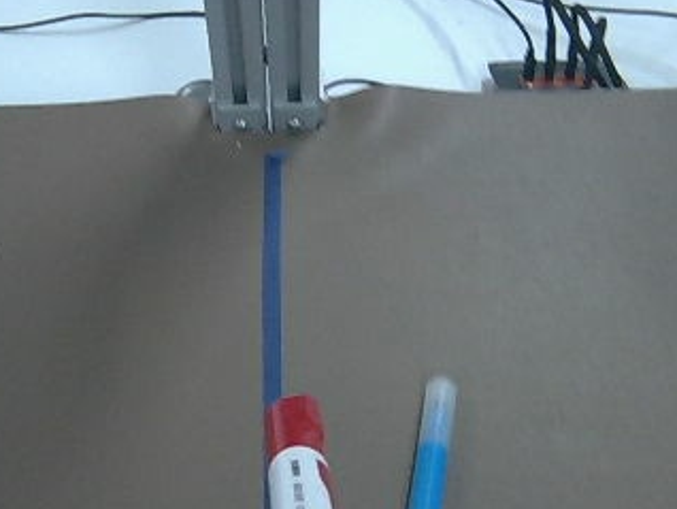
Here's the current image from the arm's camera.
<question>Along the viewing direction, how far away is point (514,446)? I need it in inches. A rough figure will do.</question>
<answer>Roughly 18in.</answer>
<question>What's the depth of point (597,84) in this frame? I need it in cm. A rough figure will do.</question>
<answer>Depth: 66cm.</answer>
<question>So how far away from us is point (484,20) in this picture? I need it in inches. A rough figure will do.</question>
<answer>The depth is 29in.</answer>
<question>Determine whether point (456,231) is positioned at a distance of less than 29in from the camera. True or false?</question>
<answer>true</answer>
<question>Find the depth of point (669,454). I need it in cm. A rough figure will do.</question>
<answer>About 46cm.</answer>
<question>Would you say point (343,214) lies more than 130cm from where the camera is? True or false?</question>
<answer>false</answer>
